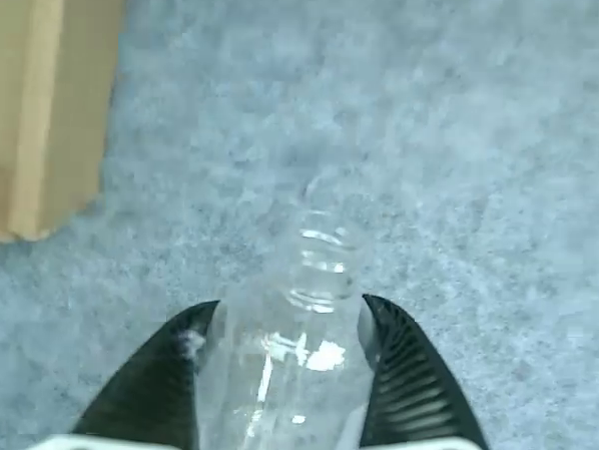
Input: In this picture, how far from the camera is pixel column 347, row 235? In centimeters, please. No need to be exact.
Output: 15 centimeters, roughly.
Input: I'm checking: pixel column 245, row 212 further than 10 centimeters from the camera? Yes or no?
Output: Yes.
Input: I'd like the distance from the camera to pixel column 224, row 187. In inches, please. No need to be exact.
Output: Pixel column 224, row 187 sits about 6 inches away.
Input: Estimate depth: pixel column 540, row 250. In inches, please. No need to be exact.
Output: 6 inches, roughly.
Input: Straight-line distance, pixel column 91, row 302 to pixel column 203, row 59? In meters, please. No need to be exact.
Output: I get 0.09 meters.
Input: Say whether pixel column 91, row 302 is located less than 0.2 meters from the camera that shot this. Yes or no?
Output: Yes.
